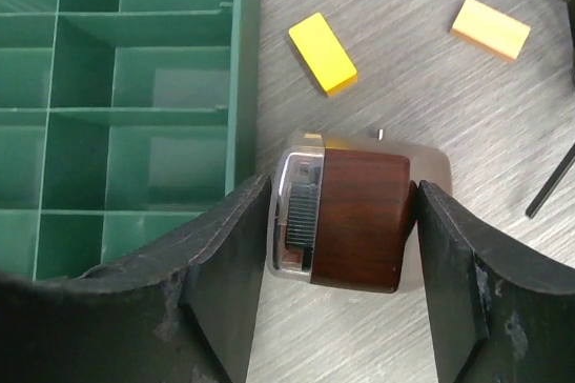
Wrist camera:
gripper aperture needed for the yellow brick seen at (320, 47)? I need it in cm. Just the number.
2.6

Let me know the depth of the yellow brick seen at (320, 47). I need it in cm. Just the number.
30.9

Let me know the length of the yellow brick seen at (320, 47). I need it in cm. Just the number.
5.4

